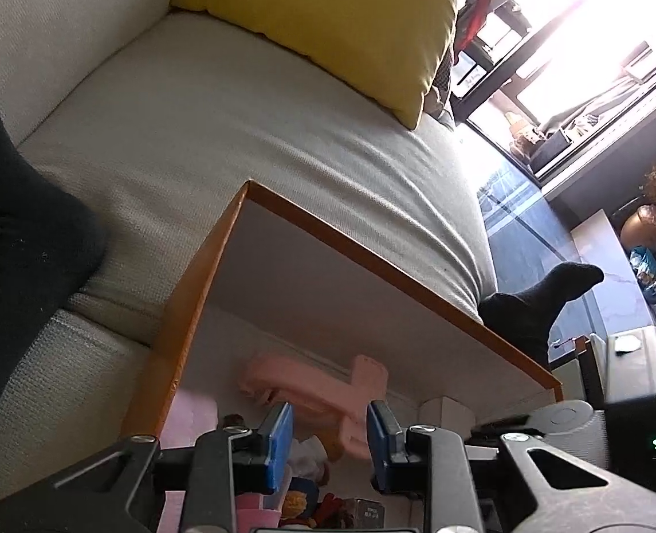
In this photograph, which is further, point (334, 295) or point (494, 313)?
point (494, 313)

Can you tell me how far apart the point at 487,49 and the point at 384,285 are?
2.143m

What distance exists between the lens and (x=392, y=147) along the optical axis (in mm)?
588

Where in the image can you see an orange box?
(183, 329)

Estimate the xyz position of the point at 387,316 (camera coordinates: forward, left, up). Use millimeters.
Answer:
(265, -37, -31)

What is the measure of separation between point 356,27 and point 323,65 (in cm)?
8.7

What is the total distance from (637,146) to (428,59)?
7.406ft

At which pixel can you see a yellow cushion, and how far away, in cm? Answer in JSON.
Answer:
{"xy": [332, 2], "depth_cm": 58.8}

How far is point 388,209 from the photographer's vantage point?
1.555 ft

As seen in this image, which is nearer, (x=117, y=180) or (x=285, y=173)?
(x=117, y=180)

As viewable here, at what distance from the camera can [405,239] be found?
47.3 centimetres

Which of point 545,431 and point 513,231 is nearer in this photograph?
point 545,431

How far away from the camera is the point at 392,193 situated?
0.510 metres

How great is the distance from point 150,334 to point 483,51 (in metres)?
2.136

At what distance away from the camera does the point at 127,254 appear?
0.887 feet

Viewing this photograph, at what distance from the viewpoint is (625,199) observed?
2.253 meters

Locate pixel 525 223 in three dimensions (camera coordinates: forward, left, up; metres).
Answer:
(2.117, -1.055, 0.251)

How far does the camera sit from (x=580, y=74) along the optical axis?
2630 mm

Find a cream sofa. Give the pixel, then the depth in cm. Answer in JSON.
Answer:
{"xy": [217, 128], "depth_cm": 40.0}

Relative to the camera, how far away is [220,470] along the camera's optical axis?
3.00 inches
